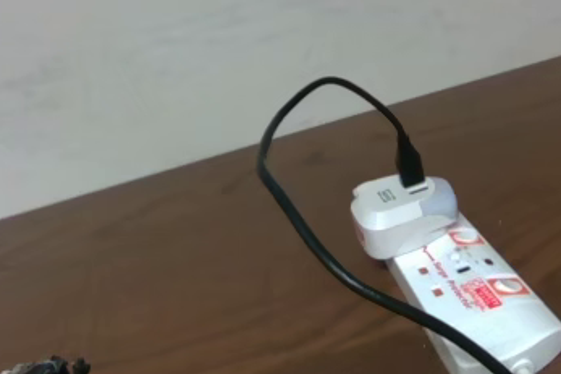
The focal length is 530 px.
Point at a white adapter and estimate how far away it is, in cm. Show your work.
Pixel: (401, 216)
Endpoints: (357, 225), (455, 199)
Size in the image = √((455 - 357)² + (225 - 199)²) = 101 px
Real size ≈ 6.7 cm
Distance = focal length × real size / size in the image = 530 × 6.7 / 101 = 35.2 cm
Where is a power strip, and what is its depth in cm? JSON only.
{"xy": [459, 282], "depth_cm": 31.5}
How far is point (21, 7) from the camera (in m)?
0.51
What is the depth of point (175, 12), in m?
0.53
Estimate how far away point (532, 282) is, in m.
0.34
